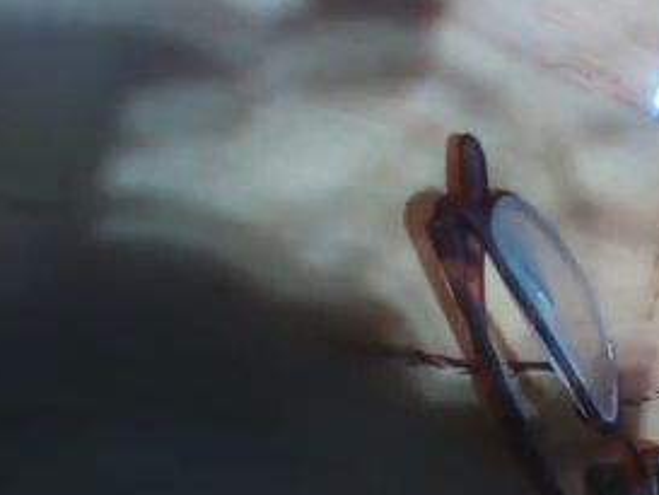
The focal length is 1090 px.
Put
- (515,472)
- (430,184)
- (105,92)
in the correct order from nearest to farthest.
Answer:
(105,92), (430,184), (515,472)

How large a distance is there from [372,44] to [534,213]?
0.047m

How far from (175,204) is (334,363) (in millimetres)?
42

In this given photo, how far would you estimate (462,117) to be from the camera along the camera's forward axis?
0.632 feet

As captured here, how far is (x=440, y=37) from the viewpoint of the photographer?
0.187 metres

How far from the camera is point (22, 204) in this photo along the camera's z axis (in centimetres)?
17.2

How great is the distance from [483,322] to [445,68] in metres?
0.050

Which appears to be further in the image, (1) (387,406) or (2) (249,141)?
(1) (387,406)

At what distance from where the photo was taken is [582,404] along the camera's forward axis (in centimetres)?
22.1

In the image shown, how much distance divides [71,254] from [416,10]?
0.225 feet

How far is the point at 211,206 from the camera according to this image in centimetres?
18.2

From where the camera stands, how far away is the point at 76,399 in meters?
0.183

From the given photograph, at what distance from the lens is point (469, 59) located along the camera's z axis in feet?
0.623

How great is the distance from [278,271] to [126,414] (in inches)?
1.34

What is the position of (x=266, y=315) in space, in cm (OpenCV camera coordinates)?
(-1.1, 1.2, 19.1)

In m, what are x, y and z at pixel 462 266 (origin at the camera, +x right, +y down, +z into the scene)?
(0.025, 0.004, 0.201)

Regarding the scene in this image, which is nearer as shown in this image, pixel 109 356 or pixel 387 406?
pixel 109 356

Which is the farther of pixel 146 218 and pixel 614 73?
pixel 614 73

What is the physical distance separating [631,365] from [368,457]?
0.060m

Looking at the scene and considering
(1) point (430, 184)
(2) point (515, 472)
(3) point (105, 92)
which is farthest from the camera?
(2) point (515, 472)

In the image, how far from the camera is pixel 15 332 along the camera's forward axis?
177 mm

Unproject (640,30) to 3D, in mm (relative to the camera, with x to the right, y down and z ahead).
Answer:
(58, -41, 200)

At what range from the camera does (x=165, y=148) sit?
0.579 feet
